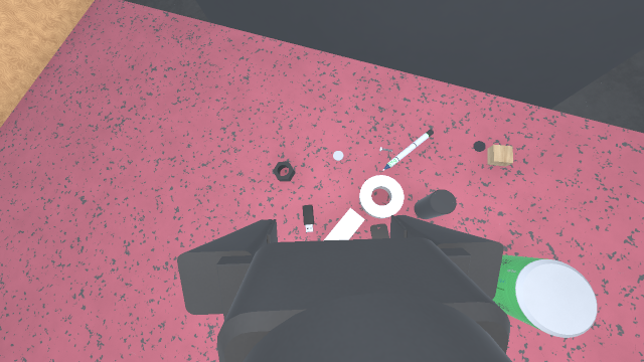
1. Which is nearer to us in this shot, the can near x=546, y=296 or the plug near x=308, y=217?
The can
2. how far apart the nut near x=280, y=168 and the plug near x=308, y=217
10.3 cm
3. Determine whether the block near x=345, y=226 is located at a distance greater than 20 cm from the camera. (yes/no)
Yes
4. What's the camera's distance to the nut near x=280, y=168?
41.4 cm
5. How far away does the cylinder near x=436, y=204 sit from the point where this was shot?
30.0 cm
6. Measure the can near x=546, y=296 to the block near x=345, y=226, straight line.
23.2 cm
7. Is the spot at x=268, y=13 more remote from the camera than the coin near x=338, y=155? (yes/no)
Yes
